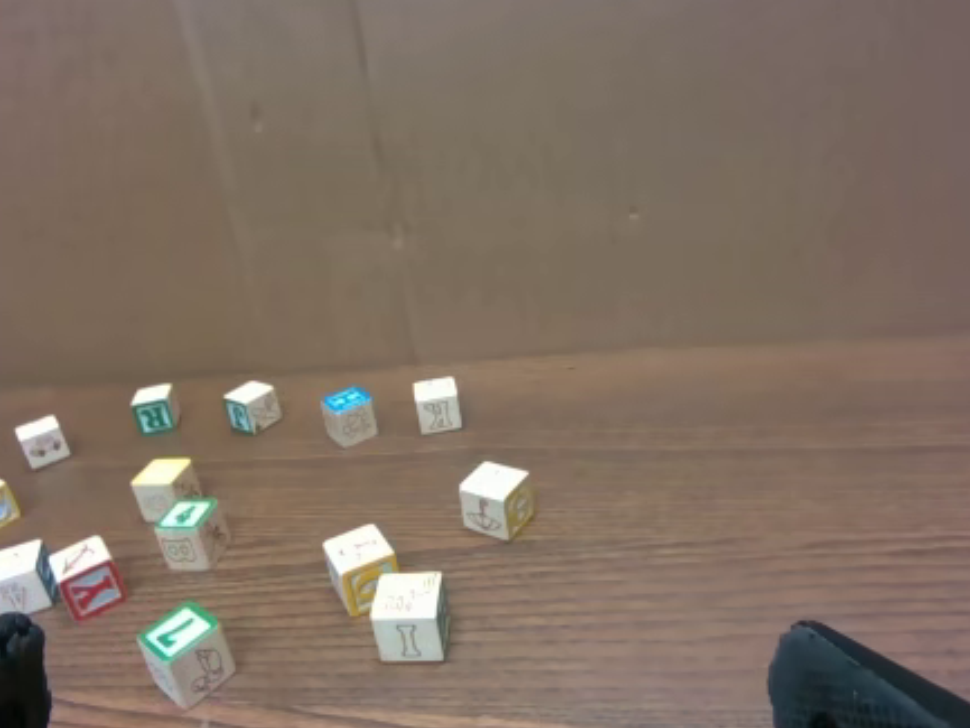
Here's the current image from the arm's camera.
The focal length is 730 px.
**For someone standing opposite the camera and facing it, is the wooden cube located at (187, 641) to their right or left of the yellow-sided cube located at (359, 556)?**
right

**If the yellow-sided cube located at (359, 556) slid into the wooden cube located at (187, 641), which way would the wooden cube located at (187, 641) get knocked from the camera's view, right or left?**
left

